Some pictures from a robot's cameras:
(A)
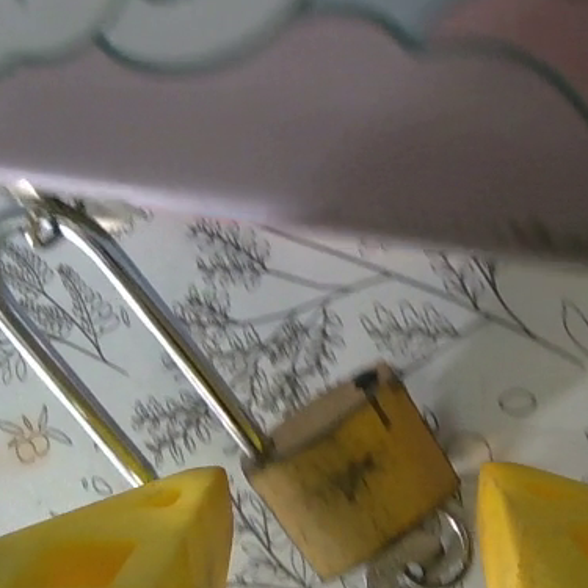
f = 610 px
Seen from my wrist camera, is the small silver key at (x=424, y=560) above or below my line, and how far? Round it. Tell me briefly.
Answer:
Approximately 3 cm down.
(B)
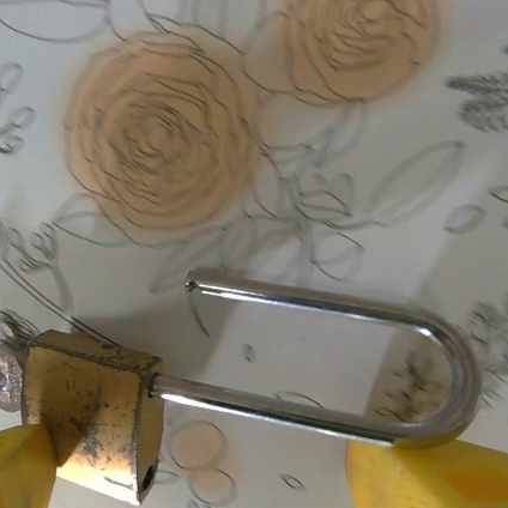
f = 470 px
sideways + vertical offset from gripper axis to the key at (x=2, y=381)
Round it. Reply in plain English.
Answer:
4 cm to the left and 0 cm up to line up with the key at (x=2, y=381).
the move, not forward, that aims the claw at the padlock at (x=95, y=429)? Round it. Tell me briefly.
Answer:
Just 2 cm to the left and 0 cm up.
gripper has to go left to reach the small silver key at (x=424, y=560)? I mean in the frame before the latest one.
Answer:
No.
